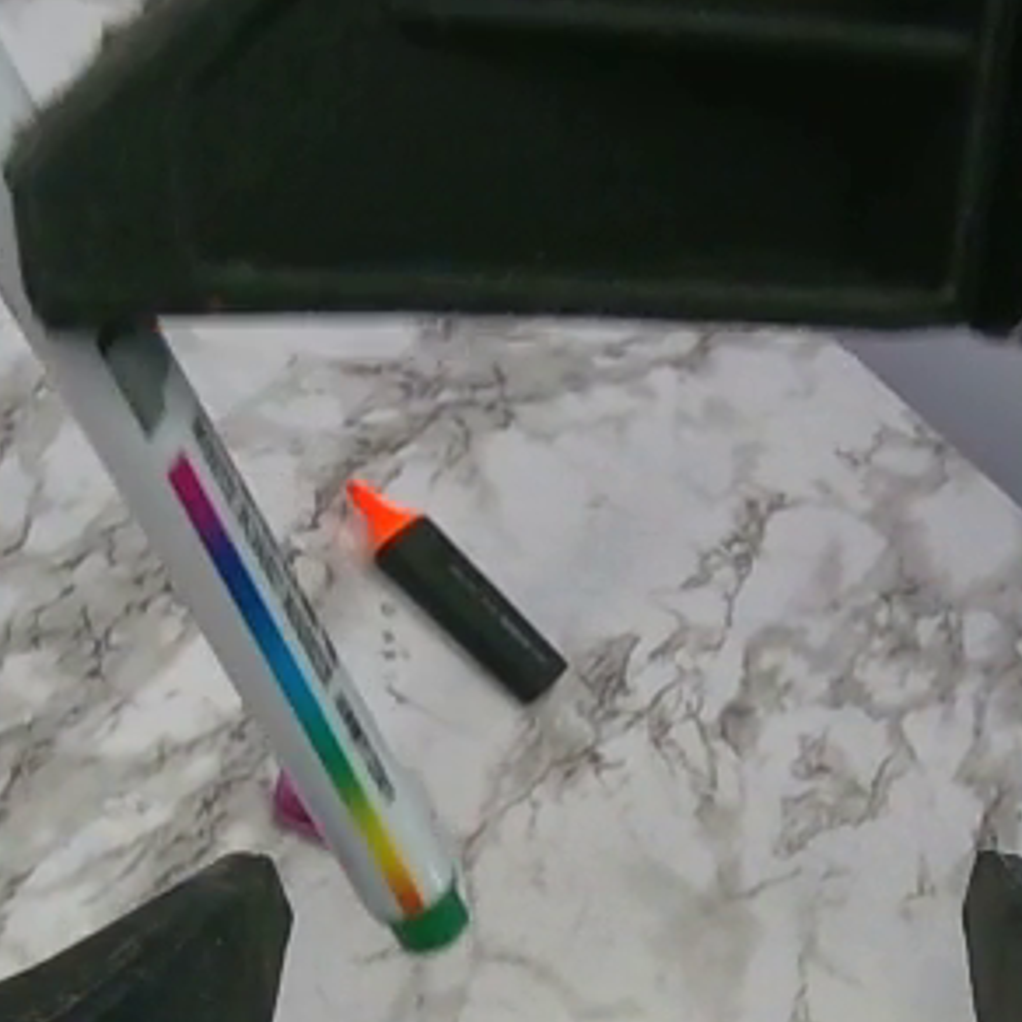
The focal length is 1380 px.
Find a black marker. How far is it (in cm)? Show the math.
Pixel: (414, 554)
Endpoints: (346, 486), (549, 689)
Apparent size = sqrt((549 - 346)**2 + (689 - 486)**2) = 287 px
Actual size ~ 10.0 cm
Depth = focal length * actual size / apparent size = 1380 * 10.0 / 287 = 48.1 cm
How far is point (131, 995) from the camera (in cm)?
10.7
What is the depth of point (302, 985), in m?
0.38
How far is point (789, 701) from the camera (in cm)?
55.2
